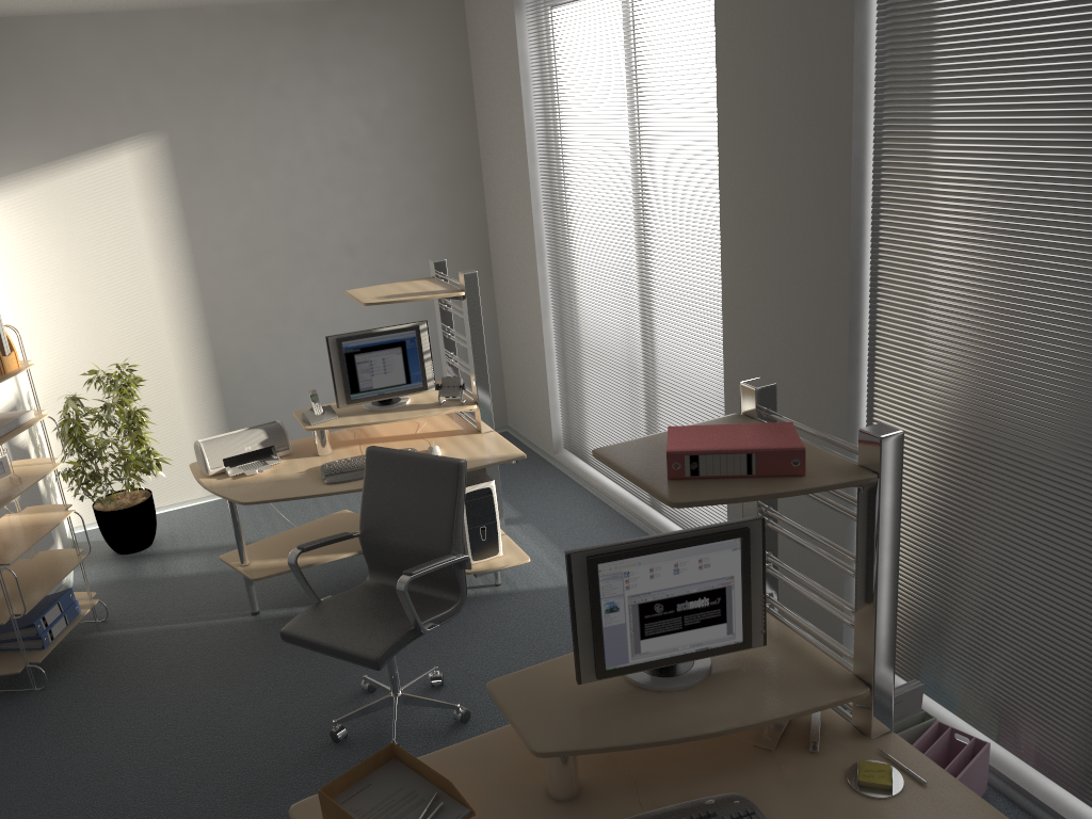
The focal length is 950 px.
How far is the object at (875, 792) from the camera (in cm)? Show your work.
Edge pixels: (846, 780), (904, 780)
True size ~ 14.0 cm
Size in the image = 904 - 846 = 58 px
Distance = focal length * true size / size in the image = 950 * 14.0 / 58 = 229.3 cm
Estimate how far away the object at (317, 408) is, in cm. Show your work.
Edge pixels: (309, 391), (336, 418)
True size ~ 19.3 cm
Size in the image = sqrt((336 - 309)**2 + (418 - 391)**2) = 38 px
Distance = focal length * true size / size in the image = 950 * 19.3 / 38 = 482.5 cm
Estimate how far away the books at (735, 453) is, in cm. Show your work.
Edge pixels: (666, 451), (805, 447)
True size ~ 34.4 cm
Size in the image = sqrt((805 - 666)**2 + (451 - 447)**2) = 139 px
Distance = focal length * true size / size in the image = 950 * 34.4 / 139 = 235.1 cm
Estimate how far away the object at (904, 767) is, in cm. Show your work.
Edge pixels: (878, 750), (926, 784)
True size ~ 14.5 cm
Size in the image = sqrt((926 - 878)**2 + (784 - 750)**2) = 59 px
Distance = focal length * true size / size in the image = 950 * 14.5 / 59 = 233.5 cm
